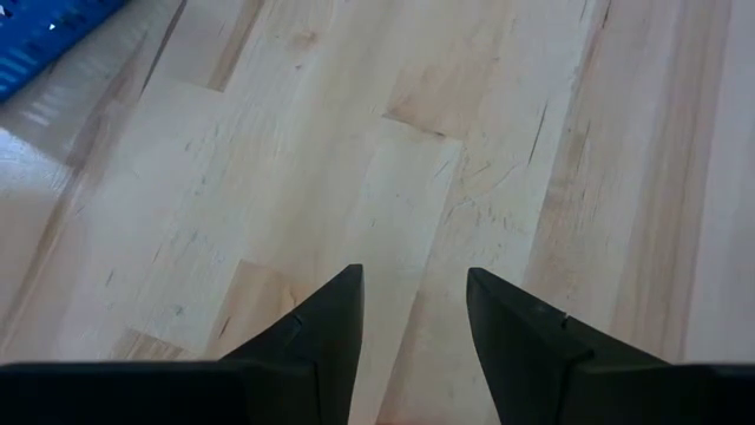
To get my fingers lined up with the blue tray located at 43,24, which way and how far do I move sideways?
Answer:
left: 18.5 cm
Based on the wrist camera, what up or down move of the end effector aligns it with the blue tray located at 43,24?
Answer:
up: 8.2 cm
The blue tray located at 43,24 — how far ahead of the fingertips along the approach axis?
Answer:
around 12.1 cm
